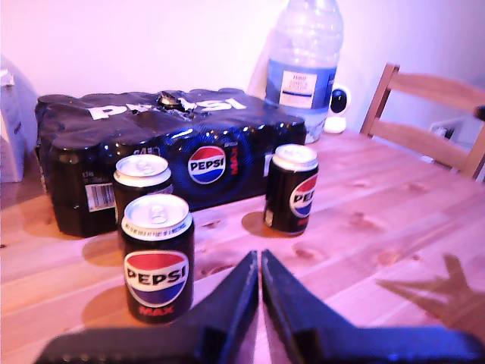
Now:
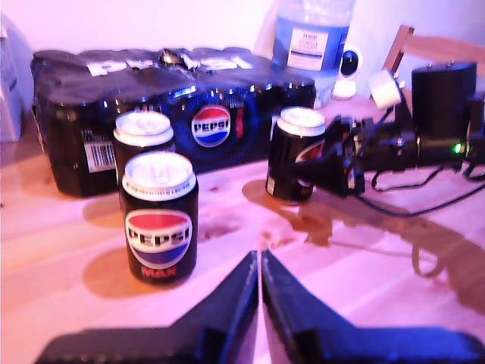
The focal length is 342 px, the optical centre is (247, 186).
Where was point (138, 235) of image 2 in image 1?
[136, 274]
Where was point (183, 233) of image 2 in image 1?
[179, 271]
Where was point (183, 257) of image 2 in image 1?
[179, 295]
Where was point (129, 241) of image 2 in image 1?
[127, 281]
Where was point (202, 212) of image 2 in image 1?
[199, 249]
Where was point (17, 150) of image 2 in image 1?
[19, 190]
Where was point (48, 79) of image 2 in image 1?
[51, 123]
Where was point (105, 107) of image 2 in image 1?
[106, 150]
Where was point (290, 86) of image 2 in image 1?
[281, 126]
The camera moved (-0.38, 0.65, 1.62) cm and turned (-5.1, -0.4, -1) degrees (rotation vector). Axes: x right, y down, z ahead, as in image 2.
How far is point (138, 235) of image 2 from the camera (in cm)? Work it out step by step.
Same point in image 1: (136, 274)
Lens distortion: small
Corrected for the turn = (136, 274) rotated by (5.1, 0.4, 1) degrees = (139, 240)
Parallax in y = 240 - 235 = 5 px, too small to triangulate
Estimated depth ~ 28.3 cm
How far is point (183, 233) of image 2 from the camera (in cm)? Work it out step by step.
Same point in image 1: (179, 271)
Lens distortion: small
Corrected for the turn = (179, 271) rotated by (5.1, 0.4, 1) degrees = (181, 238)
Parallax in y = 238 - 233 = 5 px, too small to triangulate
Estimated depth ~ 29.3 cm
